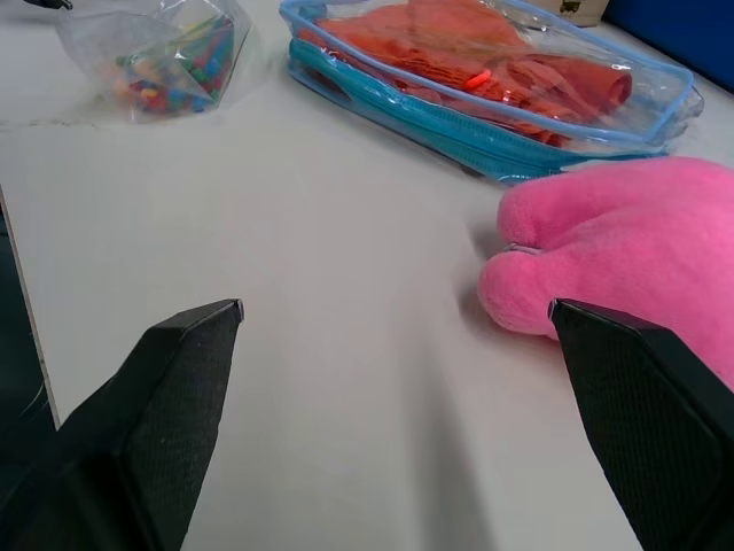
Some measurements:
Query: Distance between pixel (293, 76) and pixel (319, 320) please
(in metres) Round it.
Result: 0.21
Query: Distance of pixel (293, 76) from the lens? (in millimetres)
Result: 308
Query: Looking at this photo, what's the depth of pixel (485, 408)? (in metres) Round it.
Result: 0.15
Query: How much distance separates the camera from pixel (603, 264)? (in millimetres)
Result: 146
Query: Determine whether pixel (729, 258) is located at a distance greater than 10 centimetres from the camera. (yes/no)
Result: yes
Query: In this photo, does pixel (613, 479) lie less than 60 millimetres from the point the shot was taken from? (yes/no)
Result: no
